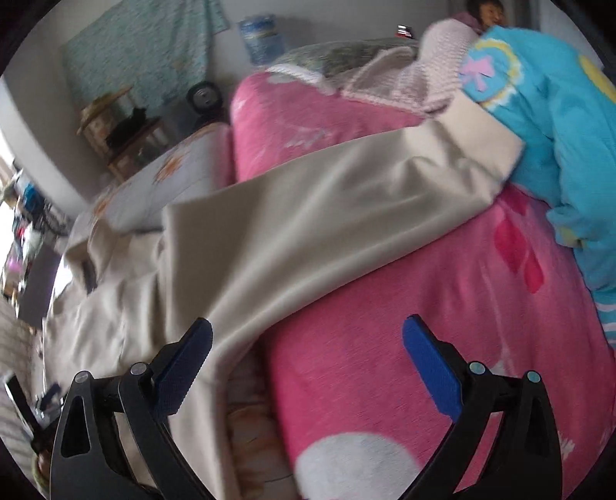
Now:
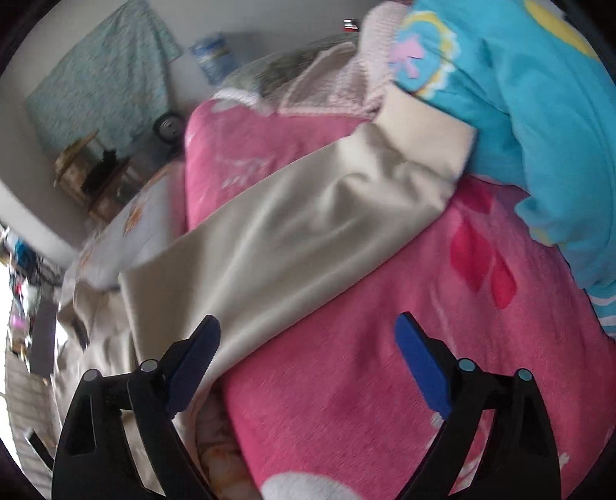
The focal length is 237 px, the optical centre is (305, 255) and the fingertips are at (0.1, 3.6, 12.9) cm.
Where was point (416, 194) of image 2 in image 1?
[472, 186]
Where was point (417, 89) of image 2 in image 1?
[483, 100]
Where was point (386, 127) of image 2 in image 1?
[450, 126]
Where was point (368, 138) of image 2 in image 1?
[435, 131]
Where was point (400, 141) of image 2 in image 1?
[461, 140]
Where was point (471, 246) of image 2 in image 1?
[511, 237]
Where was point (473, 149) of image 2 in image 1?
[519, 160]
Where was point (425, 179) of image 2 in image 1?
[480, 174]
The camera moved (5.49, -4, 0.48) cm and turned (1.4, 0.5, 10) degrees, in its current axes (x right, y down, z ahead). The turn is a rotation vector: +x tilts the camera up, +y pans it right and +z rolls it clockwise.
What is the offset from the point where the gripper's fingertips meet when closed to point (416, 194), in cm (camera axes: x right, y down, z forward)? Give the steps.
Match in image 1: (472, 186)
Lens distortion: too large to triangulate
Depth by eye ≈ 18.6 cm
Right of the camera ≈ 9.7 cm
Down from the camera ≈ -5.3 cm
From the fingertips = (right, down, depth) − fingertips = (9.7, -5.3, 18.6) − (0.1, 3.6, 12.9) = (9.6, -8.9, 5.7) cm
Between the fingers? no
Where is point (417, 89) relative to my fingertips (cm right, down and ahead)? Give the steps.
Match in image 1: (483, 100)
Lens distortion: too large to triangulate
Depth by eye ≈ 15.6 cm
Right of the camera ≈ 10.1 cm
Down from the camera ≈ -15.0 cm
From the fingertips = (right, down, depth) − fingertips = (10.1, -15.0, 15.6) − (0.1, 3.6, 12.9) = (10.0, -18.6, 2.7) cm
Between the fingers? no
